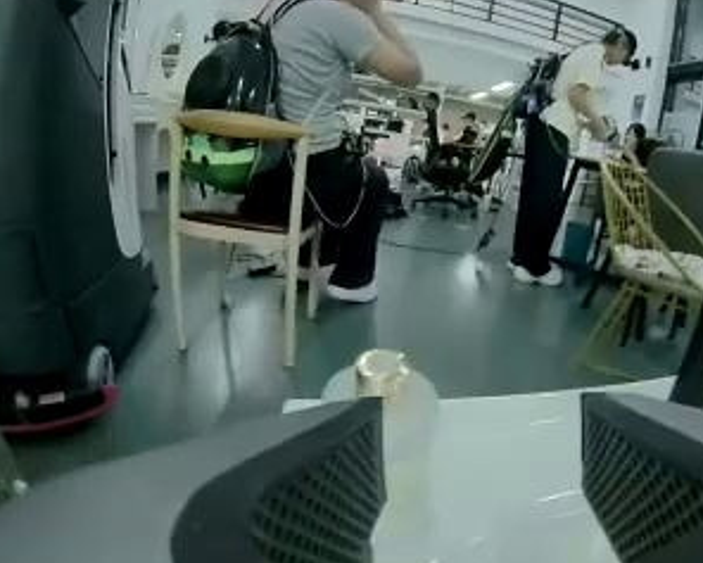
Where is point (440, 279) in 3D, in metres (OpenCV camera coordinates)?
(0.444, -0.007, 1.808)

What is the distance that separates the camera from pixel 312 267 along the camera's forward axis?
1.306 m

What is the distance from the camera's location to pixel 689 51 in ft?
9.737

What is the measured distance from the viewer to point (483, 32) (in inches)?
173.33

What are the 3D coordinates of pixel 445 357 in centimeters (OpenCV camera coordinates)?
(30.5, 26.5, 120.0)

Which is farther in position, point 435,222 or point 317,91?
point 435,222

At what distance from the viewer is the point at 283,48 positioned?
83.9cm

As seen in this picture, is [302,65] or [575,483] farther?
[302,65]

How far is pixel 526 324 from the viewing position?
1.408 meters

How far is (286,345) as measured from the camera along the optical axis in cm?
112.9

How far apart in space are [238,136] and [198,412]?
0.668 m

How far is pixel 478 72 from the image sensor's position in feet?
15.952

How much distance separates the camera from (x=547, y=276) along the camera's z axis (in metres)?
1.784

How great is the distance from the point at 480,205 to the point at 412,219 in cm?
116.3

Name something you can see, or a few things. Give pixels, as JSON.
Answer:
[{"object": "bottle", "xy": [385, 390]}]

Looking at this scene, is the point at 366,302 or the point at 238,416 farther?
the point at 366,302

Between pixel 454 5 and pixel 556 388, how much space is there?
5.865 metres

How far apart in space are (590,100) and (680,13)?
526.6 centimetres
